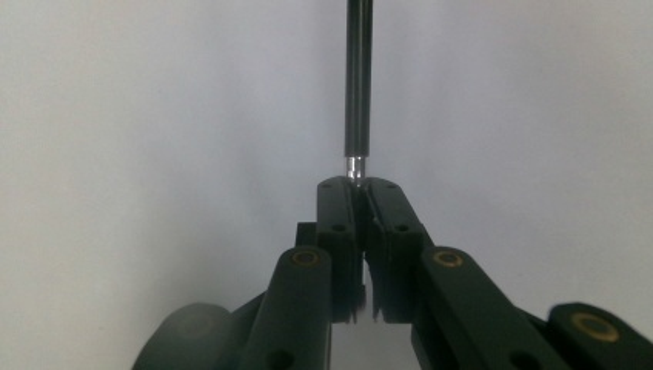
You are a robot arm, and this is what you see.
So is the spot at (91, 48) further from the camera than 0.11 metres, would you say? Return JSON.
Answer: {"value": true}
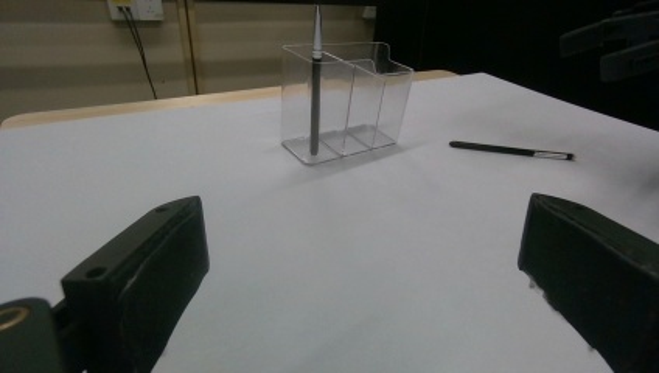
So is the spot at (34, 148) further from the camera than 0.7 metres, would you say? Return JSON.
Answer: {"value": false}
